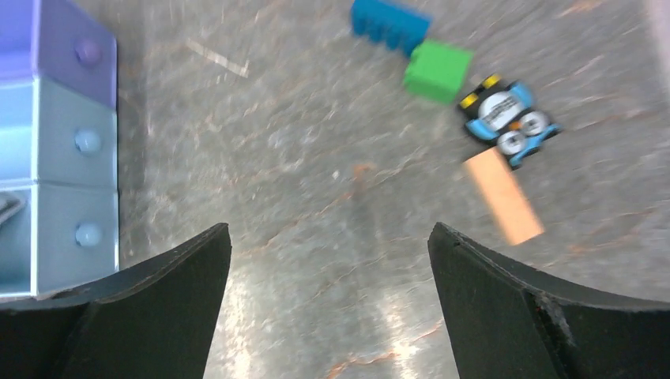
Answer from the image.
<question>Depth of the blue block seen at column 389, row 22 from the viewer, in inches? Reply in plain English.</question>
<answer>Relative to the camera, the blue block seen at column 389, row 22 sits at a depth of 11 inches.</answer>
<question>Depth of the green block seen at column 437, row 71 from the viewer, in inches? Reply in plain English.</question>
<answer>Relative to the camera, the green block seen at column 437, row 71 sits at a depth of 11 inches.</answer>
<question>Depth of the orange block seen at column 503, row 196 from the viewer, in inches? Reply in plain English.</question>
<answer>Relative to the camera, the orange block seen at column 503, row 196 sits at a depth of 11 inches.</answer>
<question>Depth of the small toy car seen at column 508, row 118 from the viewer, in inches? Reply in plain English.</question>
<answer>Relative to the camera, the small toy car seen at column 508, row 118 sits at a depth of 11 inches.</answer>
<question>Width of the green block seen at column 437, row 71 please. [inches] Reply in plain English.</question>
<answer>The green block seen at column 437, row 71 has a width of 2 inches.</answer>
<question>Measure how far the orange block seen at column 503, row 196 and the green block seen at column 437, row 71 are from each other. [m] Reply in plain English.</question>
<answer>The orange block seen at column 503, row 196 and the green block seen at column 437, row 71 are 0.11 meters apart.</answer>
